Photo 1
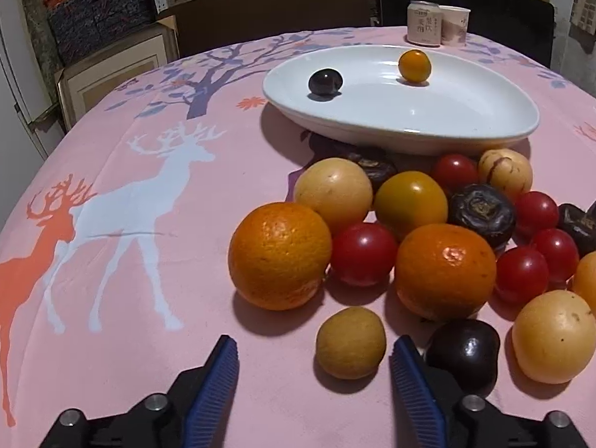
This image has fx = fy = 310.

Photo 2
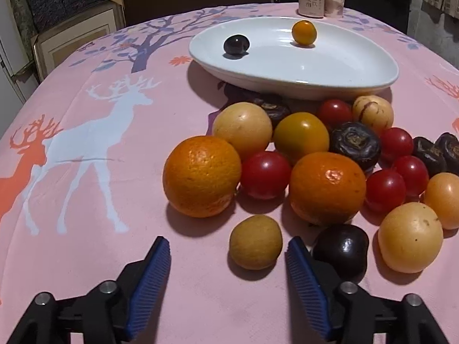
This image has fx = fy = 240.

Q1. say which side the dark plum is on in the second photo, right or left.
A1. Right.

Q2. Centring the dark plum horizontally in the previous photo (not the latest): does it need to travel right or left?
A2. Left.

